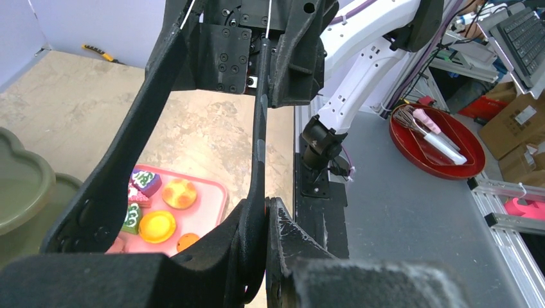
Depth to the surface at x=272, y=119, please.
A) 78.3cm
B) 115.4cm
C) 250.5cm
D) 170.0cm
A) 78.3cm
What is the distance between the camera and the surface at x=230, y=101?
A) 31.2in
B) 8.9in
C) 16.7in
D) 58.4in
A) 31.2in
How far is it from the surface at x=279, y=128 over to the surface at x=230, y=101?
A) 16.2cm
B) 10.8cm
A) 16.2cm
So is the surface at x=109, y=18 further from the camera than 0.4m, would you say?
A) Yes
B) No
A) Yes
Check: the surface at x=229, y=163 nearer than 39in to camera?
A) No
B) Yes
B) Yes
